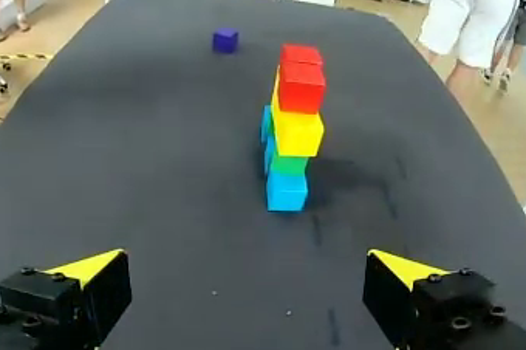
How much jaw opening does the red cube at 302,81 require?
3.4 centimetres

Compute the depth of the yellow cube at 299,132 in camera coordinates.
25.0 centimetres

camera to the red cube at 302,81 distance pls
23.9 centimetres

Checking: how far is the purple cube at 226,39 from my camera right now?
48.5 centimetres

